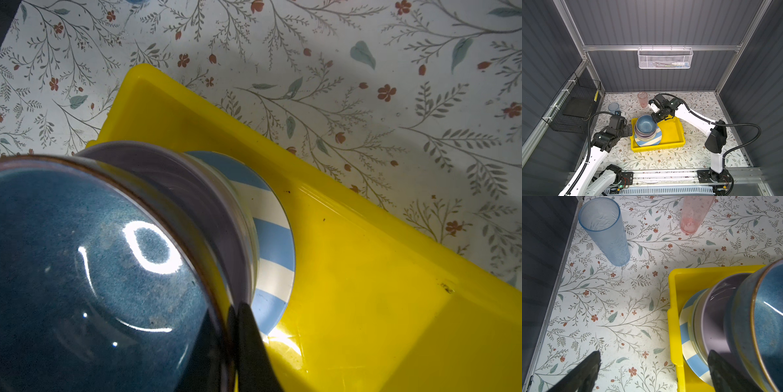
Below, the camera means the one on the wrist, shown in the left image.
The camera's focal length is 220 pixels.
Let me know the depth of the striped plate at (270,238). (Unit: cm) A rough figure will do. I'd say 22 cm.
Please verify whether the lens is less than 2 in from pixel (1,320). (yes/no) No.
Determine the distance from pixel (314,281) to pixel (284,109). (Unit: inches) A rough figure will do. It's about 7 in.
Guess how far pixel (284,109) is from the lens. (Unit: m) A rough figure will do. About 0.26 m.
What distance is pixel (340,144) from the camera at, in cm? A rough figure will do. 25 cm or so.
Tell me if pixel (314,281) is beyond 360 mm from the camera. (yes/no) No.
